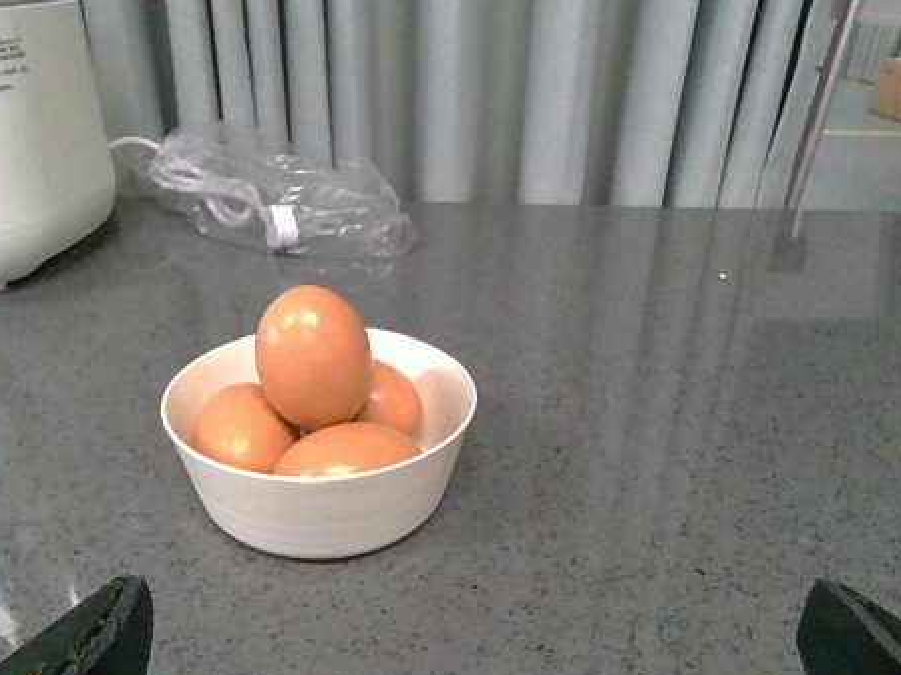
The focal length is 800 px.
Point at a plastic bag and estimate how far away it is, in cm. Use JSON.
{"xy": [250, 193], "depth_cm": 61.8}
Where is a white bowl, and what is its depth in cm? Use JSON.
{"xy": [312, 519], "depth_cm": 27.1}
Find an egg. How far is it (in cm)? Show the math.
Position in the image: (312, 342)
Edge pixels: (313, 286), (313, 428)
Apparent size = 428 - 286 = 142 px
Real size ~ 5.2 cm
Distance from the camera = focal length * real size / apparent size = 800 * 5.2 / 142 = 29.3 cm
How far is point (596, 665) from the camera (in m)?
0.252
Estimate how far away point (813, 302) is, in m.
0.512
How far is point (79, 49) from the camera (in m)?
0.528
